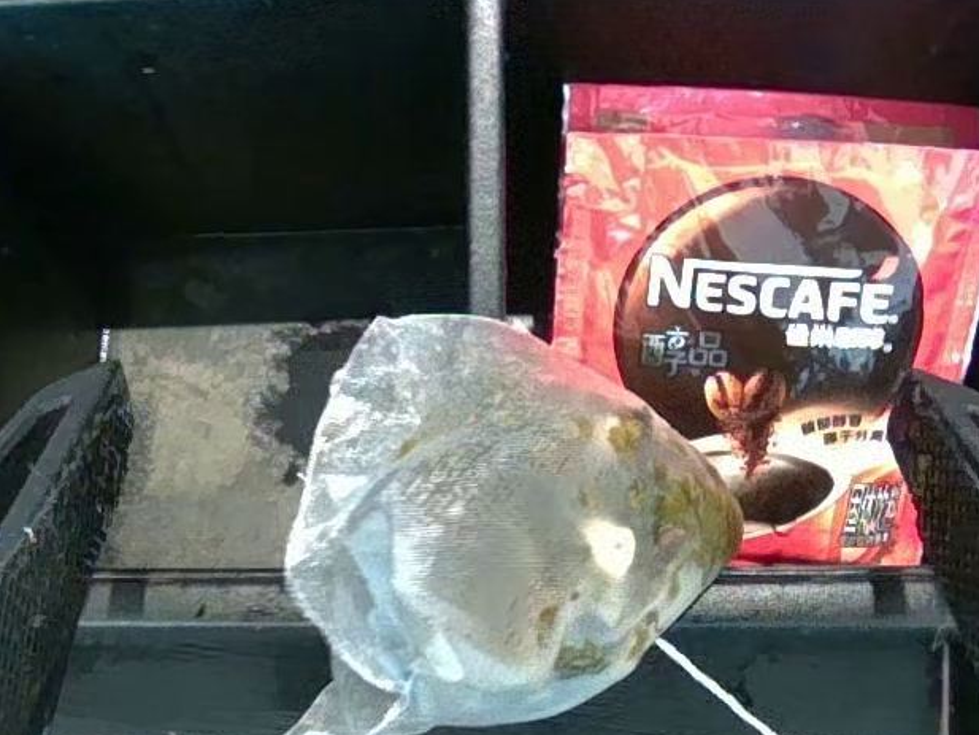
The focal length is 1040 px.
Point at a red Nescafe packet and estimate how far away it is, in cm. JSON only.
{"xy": [783, 221], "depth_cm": 15.4}
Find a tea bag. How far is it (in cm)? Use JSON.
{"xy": [514, 527], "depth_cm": 10.5}
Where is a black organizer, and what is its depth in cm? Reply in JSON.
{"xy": [211, 157], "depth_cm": 17.2}
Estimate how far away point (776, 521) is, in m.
0.169
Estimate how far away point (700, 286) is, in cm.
15.9
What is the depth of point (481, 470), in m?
0.106
